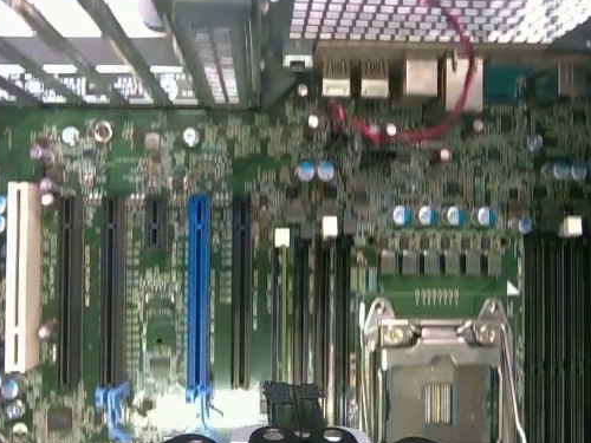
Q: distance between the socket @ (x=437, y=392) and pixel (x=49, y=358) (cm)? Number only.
18.8
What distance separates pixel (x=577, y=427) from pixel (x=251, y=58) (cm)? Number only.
23.2
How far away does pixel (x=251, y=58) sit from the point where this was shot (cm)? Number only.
16.2
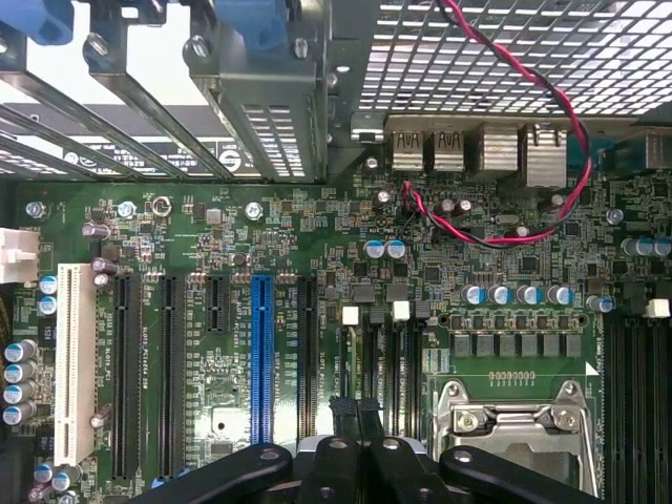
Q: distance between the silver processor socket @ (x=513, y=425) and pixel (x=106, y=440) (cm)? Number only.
18.5
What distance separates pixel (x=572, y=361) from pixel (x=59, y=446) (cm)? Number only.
23.1
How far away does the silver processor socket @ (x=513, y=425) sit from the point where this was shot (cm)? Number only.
18.5
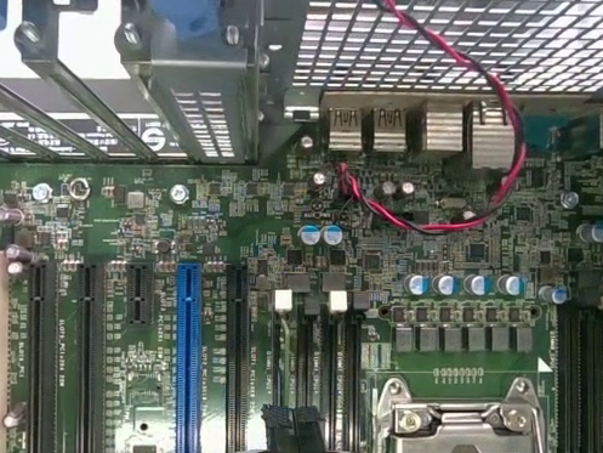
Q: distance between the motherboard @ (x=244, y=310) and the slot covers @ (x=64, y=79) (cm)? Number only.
11.8
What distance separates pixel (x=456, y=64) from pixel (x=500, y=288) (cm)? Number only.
10.2
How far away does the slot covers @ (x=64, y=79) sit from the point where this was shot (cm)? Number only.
10.8
